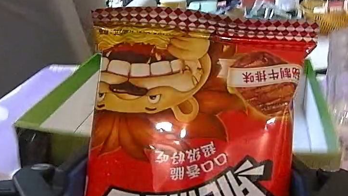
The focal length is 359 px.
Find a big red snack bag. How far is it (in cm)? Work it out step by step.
Location: (195, 120)
Endpoints: (91, 124), (291, 134)
Size in pixels = sqrt((291 - 91)**2 + (134 - 124)**2) = 200 px
Physical size ~ 6.5 cm
Distance from the camera = focal length * physical size / size in pixels = 359 * 6.5 / 200 = 11.7 cm
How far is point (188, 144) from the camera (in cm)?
10.8
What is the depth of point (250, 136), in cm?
10.9
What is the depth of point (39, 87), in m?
0.520
